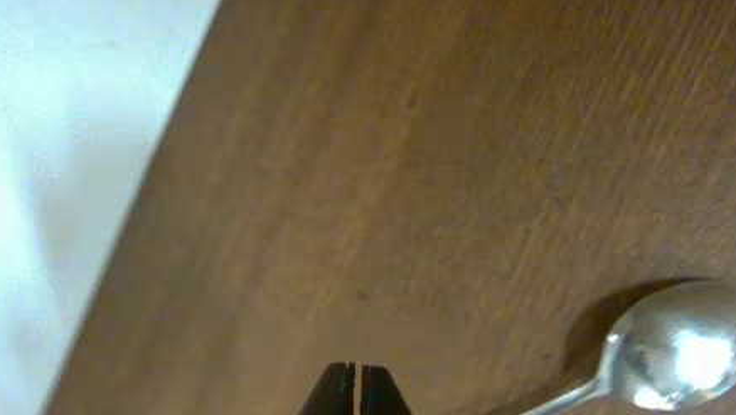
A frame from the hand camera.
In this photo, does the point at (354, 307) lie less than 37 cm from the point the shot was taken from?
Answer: Yes
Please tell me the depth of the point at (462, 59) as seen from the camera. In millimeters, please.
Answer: I'd estimate 261 mm.
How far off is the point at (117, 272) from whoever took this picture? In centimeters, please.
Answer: It's roughly 32.5 cm from the lens.
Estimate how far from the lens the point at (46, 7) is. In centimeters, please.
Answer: 24.3 cm or so.
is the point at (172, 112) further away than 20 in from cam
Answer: No
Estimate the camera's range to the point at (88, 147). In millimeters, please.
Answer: About 292 mm.
